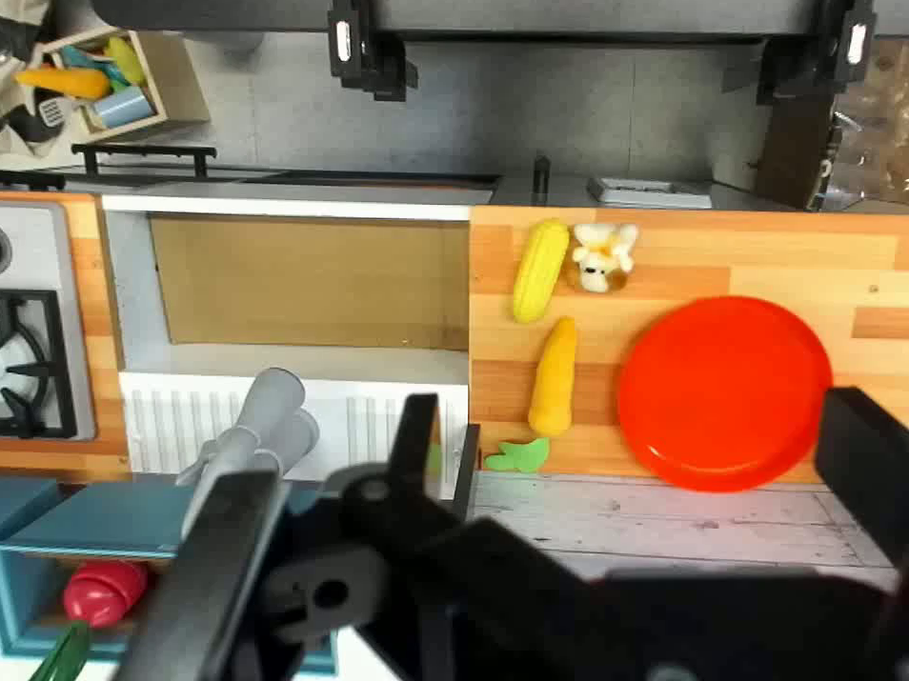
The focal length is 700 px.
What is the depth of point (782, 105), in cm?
103.3
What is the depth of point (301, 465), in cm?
67.1
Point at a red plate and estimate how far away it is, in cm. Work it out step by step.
Position in the image: (727, 368)
Endpoints: (695, 489), (748, 298)
Span in pixels = √((748 - 695)² + (489 - 298)²) = 198 px
True span ≈ 18.1 cm
Depth = focal length × true span / span in pixels = 700 × 18.1 / 198 = 64.0 cm
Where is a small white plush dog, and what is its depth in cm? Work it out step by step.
Position in the image: (604, 250)
Endpoints: (603, 293), (605, 224)
Span in pixels = √((605 - 603)² + (293 - 224)²) = 69 px
True span ≈ 5.6 cm
Depth = focal length × true span / span in pixels = 700 × 5.6 / 69 = 56.8 cm
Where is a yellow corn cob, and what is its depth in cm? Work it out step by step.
Position in the image: (545, 250)
Endpoints: (521, 322), (556, 218)
Span in pixels = √((556 - 521)² + (322 - 218)²) = 110 px
True span ≈ 9.0 cm
Depth = focal length × true span / span in pixels = 700 × 9.0 / 110 = 57.3 cm
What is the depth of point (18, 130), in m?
1.11
